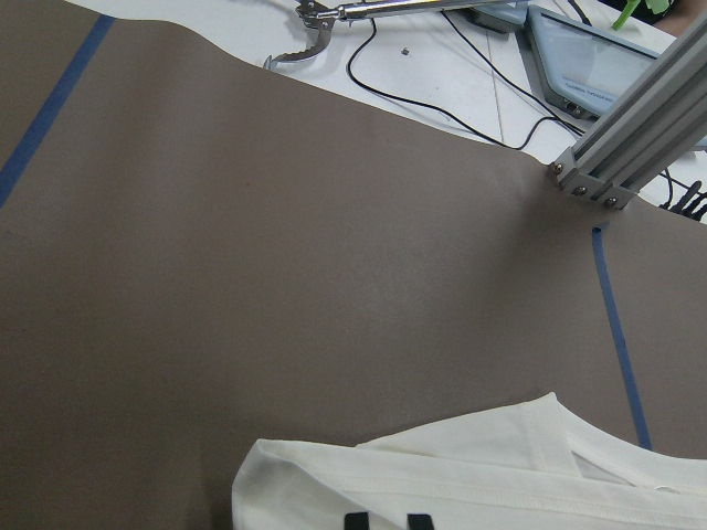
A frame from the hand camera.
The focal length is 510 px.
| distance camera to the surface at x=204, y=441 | 9.3 inches |
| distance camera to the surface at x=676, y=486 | 12.4 inches |
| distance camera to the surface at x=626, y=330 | 14.7 inches |
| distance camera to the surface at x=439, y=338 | 12.3 inches |
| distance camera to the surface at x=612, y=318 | 14.8 inches |
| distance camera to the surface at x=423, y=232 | 14.0 inches |
